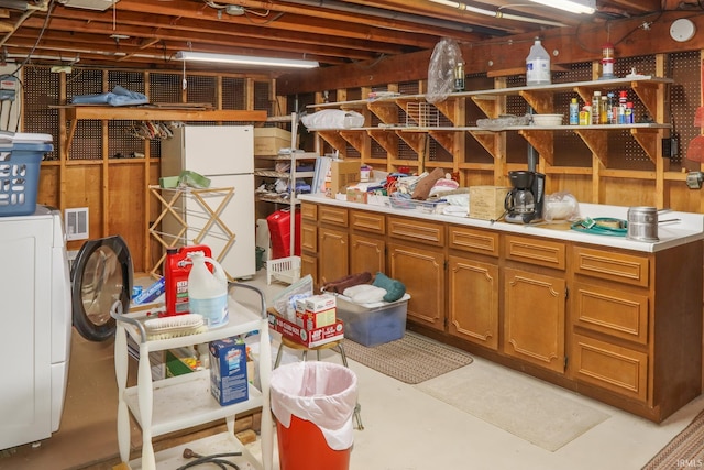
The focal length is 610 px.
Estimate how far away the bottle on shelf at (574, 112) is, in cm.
394.4
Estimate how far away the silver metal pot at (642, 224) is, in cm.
324.8
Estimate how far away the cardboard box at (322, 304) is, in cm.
312.9
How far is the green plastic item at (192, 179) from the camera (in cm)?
597.7
